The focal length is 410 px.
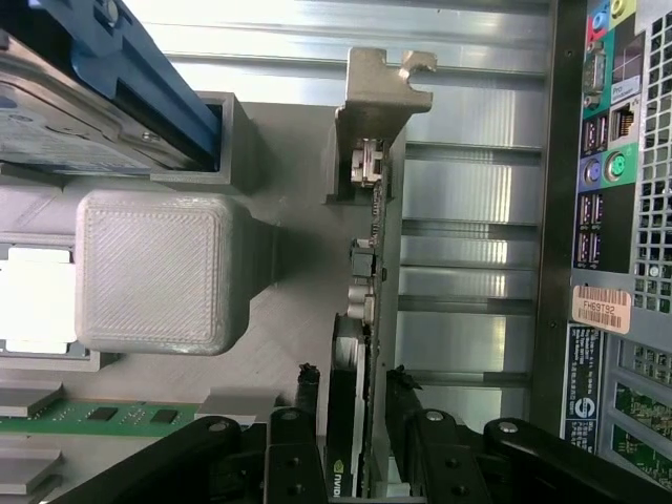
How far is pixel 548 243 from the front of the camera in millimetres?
203

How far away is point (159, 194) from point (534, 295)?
19.4 cm

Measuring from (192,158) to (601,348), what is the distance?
0.210m

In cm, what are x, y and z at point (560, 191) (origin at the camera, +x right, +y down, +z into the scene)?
(11.0, -3.2, 20.1)

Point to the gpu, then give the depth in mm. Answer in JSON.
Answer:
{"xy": [373, 263], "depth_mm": 138}

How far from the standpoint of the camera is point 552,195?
201mm

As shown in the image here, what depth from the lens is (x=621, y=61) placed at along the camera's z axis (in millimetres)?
175

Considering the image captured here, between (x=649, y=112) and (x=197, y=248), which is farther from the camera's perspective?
(x=649, y=112)

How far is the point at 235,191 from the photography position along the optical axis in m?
0.195

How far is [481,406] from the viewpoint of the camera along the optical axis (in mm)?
221

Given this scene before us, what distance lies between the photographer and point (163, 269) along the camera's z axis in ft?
0.228

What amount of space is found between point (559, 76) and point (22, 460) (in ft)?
1.072

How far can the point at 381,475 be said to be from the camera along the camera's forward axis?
0.206 m

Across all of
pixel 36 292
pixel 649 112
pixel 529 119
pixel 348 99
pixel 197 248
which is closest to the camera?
pixel 197 248

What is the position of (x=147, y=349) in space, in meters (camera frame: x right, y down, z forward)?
(-0.032, 0.016, 0.071)

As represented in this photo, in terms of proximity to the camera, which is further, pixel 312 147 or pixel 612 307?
pixel 312 147

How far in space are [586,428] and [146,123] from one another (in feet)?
0.776

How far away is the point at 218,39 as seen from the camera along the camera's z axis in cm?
21.3
